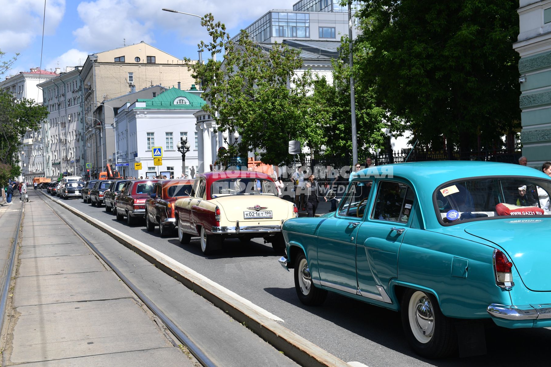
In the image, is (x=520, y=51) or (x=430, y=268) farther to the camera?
(x=520, y=51)

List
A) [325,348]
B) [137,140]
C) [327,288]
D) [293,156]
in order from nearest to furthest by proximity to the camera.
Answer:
[325,348], [327,288], [293,156], [137,140]

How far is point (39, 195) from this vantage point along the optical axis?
77645mm

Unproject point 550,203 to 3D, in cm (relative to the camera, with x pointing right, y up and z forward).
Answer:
(240, -18, 555)

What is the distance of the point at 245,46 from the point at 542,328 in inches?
1017

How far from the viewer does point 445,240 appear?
499cm

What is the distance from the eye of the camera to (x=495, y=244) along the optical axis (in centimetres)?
464

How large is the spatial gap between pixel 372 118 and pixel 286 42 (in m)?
20.1

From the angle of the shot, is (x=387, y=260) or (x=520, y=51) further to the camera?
(x=520, y=51)

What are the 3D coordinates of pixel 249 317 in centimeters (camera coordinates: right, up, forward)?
(-26, -137, 653)

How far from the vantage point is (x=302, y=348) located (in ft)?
17.3

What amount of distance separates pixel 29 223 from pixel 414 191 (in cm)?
2339

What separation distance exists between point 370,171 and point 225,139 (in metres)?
23.7

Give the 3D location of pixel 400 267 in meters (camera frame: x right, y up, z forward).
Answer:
(1.07, -0.72, 5.46)

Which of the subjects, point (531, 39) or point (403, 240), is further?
point (531, 39)

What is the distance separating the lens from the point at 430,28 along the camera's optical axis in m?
19.9

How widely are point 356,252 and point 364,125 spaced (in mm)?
28433

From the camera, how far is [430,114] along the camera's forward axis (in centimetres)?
2038

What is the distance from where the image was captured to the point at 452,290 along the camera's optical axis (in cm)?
484

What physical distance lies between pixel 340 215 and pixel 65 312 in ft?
11.8

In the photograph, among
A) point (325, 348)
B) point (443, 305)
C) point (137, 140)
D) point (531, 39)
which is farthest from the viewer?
point (137, 140)

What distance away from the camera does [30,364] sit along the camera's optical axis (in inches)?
222

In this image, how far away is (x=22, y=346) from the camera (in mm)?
6257
